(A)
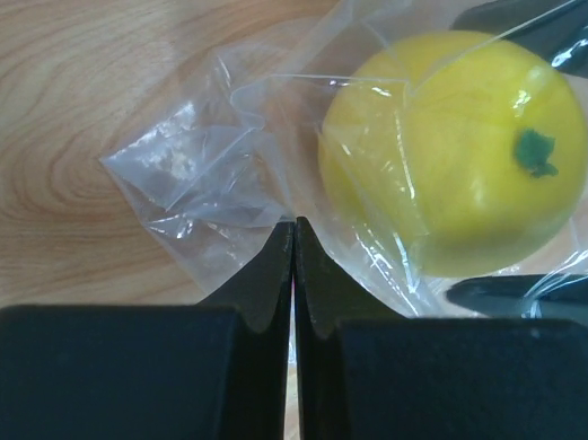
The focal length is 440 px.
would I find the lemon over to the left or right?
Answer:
Right
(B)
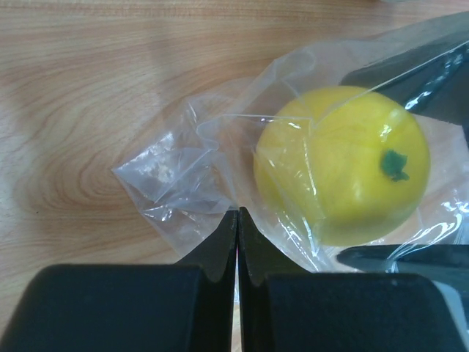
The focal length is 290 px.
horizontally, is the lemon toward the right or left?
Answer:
Right
